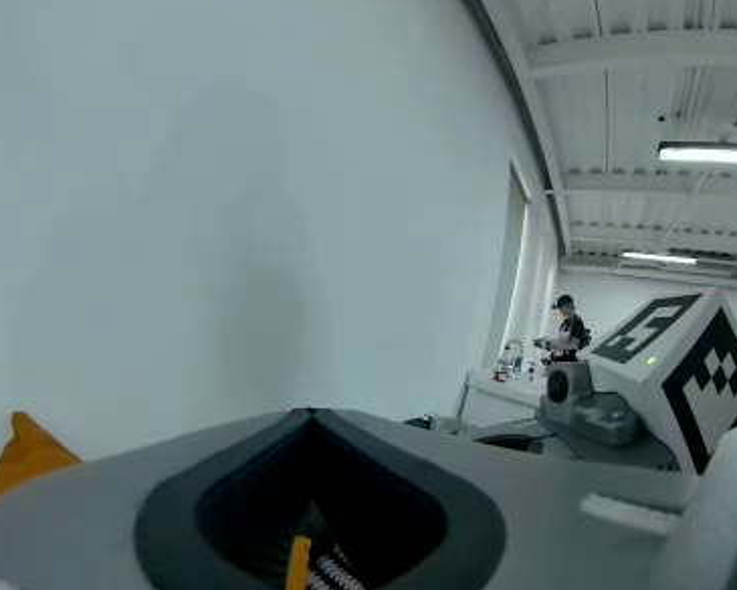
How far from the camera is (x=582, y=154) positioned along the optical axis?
2.71 metres

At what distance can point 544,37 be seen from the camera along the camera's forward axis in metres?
1.49

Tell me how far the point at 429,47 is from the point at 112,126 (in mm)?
1184

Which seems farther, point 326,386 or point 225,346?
point 326,386

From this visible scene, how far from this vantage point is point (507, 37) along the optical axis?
1387mm

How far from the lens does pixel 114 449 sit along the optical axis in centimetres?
37.4

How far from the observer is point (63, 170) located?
267 millimetres

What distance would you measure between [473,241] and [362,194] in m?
0.87

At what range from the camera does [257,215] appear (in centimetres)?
54.1

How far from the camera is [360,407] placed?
35.79 inches

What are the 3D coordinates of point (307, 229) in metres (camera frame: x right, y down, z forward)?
(-0.131, -0.145, 0.648)

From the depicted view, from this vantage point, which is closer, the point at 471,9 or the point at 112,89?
the point at 112,89

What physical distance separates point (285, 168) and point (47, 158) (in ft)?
1.41

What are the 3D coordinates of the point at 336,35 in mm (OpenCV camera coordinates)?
(-57, -665, 622)

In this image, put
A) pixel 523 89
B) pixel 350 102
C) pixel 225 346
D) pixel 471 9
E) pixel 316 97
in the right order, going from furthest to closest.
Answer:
pixel 523 89 > pixel 471 9 > pixel 350 102 > pixel 316 97 > pixel 225 346

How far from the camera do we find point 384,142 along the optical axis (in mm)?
827

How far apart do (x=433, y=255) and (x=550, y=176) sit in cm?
272.8

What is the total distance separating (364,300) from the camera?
0.84 m

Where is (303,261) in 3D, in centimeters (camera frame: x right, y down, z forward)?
(-14.0, -7.3, 65.1)

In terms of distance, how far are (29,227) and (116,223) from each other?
4.96 inches

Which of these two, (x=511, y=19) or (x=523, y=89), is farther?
(x=523, y=89)

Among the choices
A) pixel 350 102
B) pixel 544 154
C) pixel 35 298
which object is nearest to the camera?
pixel 35 298

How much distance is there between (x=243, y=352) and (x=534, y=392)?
1.48 metres
